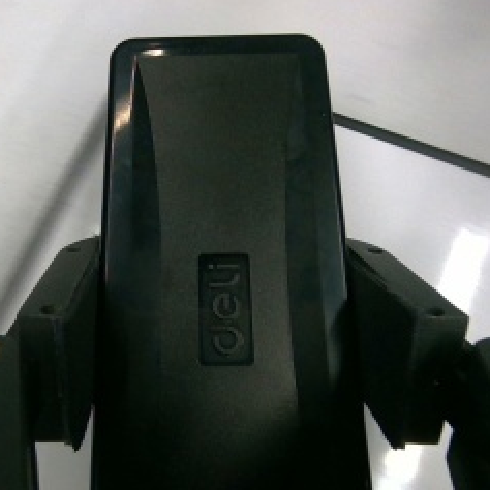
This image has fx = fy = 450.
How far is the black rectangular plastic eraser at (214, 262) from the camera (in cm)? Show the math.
Physical span ≈ 4.3 cm
Edge pixels: (104, 262), (342, 262)
Span in pixels = 342 - 104 = 238 px
Distance = focal length × physical span / span in pixels = 450 × 4.3 / 238 = 8.1 cm
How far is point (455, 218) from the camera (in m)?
0.12
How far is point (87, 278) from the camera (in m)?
0.08
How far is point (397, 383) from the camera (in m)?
0.07
